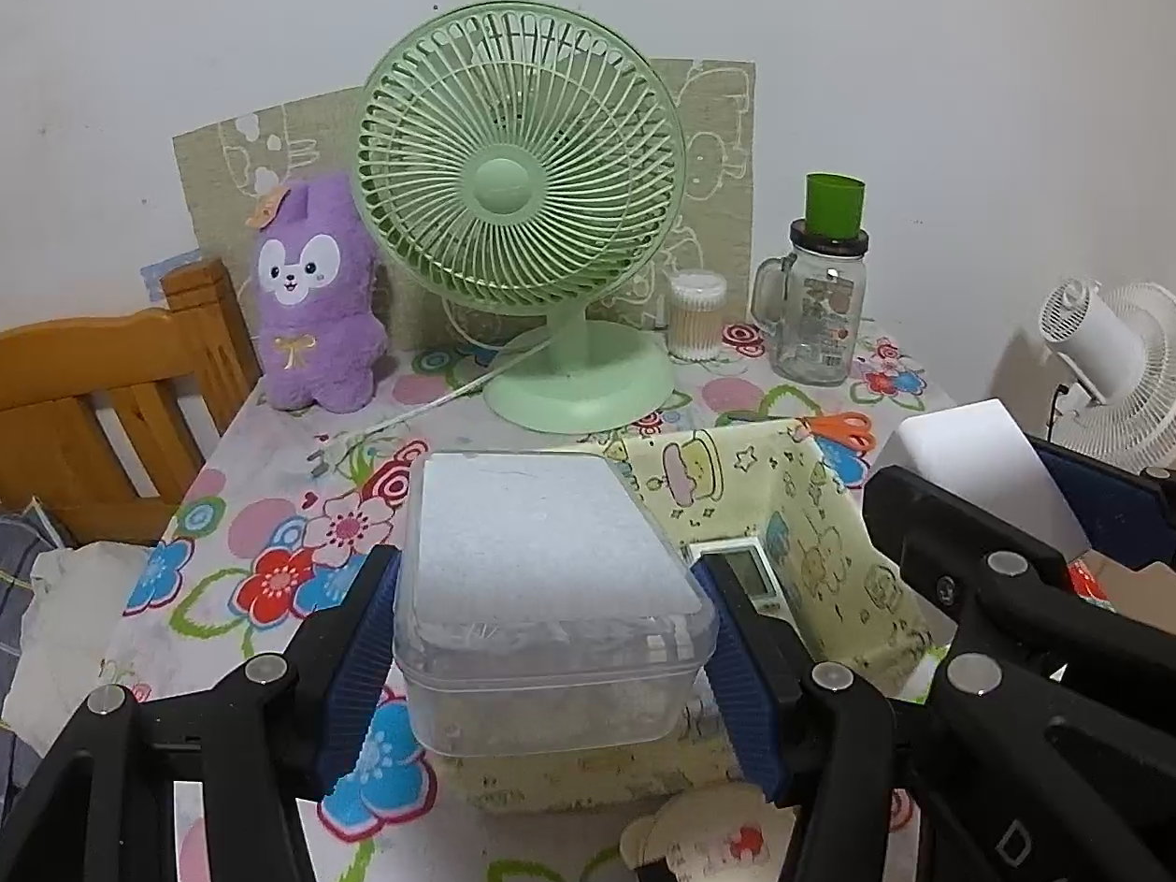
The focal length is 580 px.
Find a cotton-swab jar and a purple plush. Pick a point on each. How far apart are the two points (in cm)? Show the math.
Cotton-swab jar: pixel (695, 313), depth: about 52.2 cm
Purple plush: pixel (320, 309), depth: about 48.1 cm
Difference in the image plane: about 34.2 cm
Depth difference = 52.2 - 48.1 = 4.1 cm
Total distance = sqrt(difference in the image plane^2 + depth difference^2) = sqrt(34.2^2 + 4.1^2) = 34.4 cm
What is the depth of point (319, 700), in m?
0.068
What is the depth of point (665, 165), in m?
0.327
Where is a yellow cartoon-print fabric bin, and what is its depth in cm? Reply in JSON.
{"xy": [820, 533], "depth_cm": 25.9}
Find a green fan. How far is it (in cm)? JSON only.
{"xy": [521, 196], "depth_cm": 32.1}
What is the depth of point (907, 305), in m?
0.607
